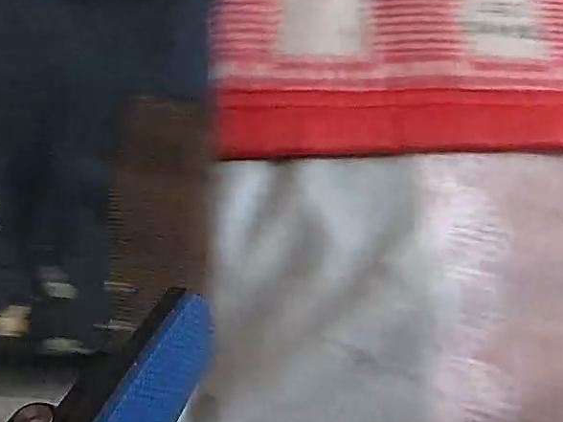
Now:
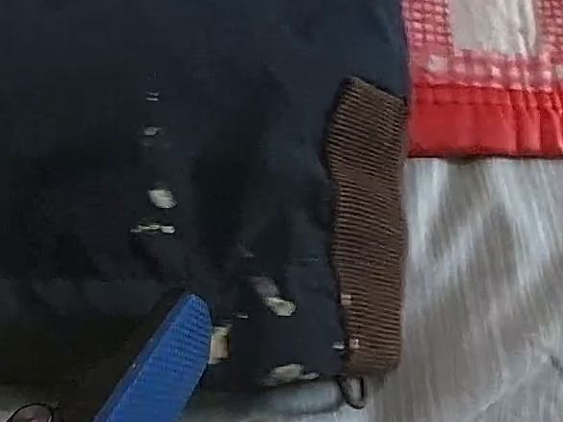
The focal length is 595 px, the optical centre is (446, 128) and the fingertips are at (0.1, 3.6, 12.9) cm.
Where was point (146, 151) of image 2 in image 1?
out of view
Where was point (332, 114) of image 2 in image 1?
[115, 125]
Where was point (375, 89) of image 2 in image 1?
[160, 101]
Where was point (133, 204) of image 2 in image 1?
out of view
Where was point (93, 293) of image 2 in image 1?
out of view
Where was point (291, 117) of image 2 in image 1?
[85, 129]
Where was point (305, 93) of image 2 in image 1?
[99, 108]
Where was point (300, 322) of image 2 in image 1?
[80, 305]
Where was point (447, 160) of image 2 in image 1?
[264, 162]
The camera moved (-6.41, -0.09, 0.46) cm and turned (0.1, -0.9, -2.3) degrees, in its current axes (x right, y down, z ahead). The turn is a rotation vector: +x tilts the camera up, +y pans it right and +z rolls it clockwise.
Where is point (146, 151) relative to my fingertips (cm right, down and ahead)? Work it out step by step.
In image 1: out of view, so can't triangulate
Estimated depth ~ 14.6 cm
Right of the camera ~ -8.1 cm
Down from the camera ~ 0.6 cm
Offset = (right, down, depth) - fingertips = (-8.1, 0.6, 14.6) - (0.1, 3.6, 12.9) = (-8.2, -3.0, 1.7) cm
Between the fingers? no
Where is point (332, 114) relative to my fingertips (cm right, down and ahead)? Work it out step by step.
In image 1: (115, 125)
Lens distortion: too large to triangulate
Estimated depth ~ 17.0 cm
Right of the camera = (x - centre x) * depth / focal length = (332 - 446) * 17.0 / 595 = -3.3 cm
Down from the camera = (y - centre y) * depth / focal length = (114 - 128) * 17.0 / 595 = -0.4 cm
Offset = (right, down, depth) - fingertips = (-3.3, -0.4, 17.0) - (0.1, 3.6, 12.9) = (-3.4, -4.0, 4.1) cm
Between the fingers? no
